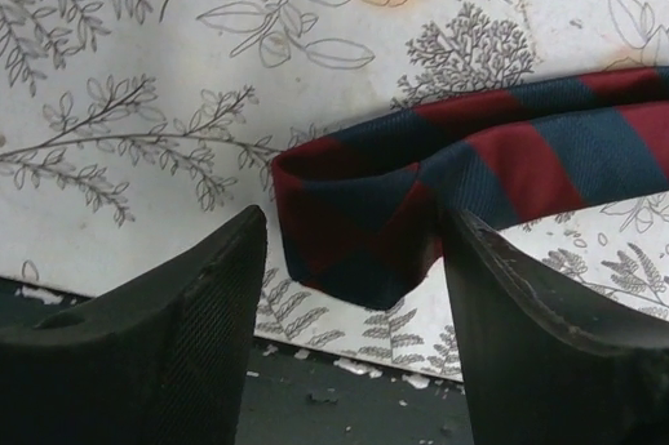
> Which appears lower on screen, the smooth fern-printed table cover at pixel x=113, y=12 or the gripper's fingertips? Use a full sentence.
In the picture, the gripper's fingertips appear lower than the smooth fern-printed table cover at pixel x=113, y=12.
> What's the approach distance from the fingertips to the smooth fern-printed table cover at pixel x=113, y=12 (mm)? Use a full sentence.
Measured along the approach axis, the fingertips are short of the smooth fern-printed table cover at pixel x=113, y=12 by 34 millimeters.
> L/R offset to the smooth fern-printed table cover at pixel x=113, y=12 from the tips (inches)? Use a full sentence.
The side offset from the fingertips to the smooth fern-printed table cover at pixel x=113, y=12 works out to 2.4 inches to the left.
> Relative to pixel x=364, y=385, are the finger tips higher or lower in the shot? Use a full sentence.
In the shot, the finger tips appear higher than pixel x=364, y=385.
